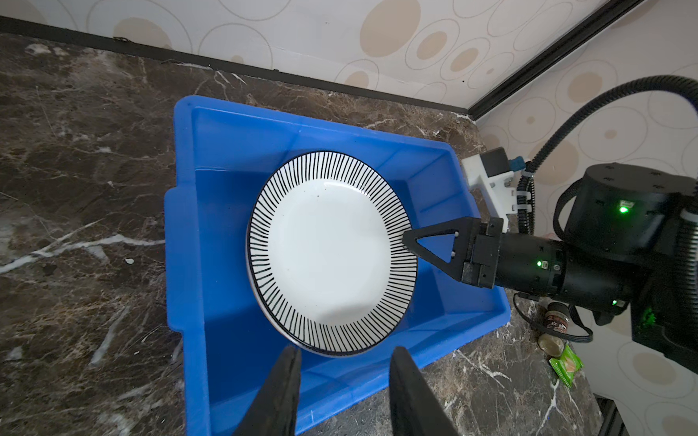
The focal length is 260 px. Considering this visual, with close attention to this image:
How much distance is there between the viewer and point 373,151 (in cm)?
34.4

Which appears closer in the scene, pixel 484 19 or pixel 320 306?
pixel 320 306

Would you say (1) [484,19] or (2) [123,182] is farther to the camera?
(1) [484,19]

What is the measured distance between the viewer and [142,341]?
222mm

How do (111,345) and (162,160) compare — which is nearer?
(111,345)

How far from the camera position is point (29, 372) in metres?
0.185

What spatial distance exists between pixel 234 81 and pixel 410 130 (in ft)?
1.099

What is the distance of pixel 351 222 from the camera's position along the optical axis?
0.336 metres

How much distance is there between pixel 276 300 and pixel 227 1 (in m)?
0.337

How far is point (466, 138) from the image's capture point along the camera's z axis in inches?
25.64

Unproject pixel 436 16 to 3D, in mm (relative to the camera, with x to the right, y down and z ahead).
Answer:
(146, -317, 439)

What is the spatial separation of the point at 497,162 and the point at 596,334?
24.24 inches

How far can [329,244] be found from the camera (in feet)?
1.019

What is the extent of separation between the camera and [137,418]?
207mm

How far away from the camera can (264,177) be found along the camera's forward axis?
0.322 meters

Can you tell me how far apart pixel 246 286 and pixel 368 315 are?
0.136 meters

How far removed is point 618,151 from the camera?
0.563 meters

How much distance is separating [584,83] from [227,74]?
2.409ft

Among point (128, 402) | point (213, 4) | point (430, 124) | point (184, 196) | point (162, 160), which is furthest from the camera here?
point (430, 124)

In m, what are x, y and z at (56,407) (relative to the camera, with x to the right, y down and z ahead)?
(-0.209, 0.126, 0.187)

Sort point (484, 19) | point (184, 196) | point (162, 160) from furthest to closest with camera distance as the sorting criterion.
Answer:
point (484, 19) → point (162, 160) → point (184, 196)

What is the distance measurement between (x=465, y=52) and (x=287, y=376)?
2.111ft

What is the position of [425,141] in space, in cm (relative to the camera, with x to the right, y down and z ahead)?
(10.6, -10.1, 37.2)
